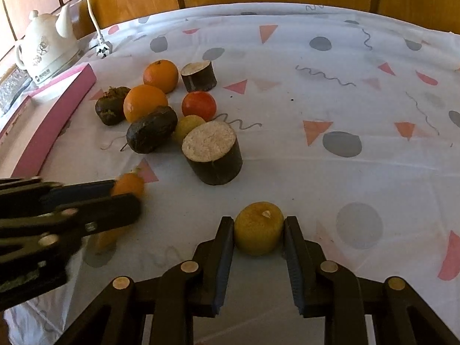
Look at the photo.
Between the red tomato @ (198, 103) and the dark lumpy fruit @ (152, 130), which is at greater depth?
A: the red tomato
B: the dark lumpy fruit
A: the red tomato
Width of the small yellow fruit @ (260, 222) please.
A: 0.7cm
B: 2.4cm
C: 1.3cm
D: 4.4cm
B: 2.4cm
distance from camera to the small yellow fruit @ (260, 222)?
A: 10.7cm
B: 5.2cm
A: 10.7cm
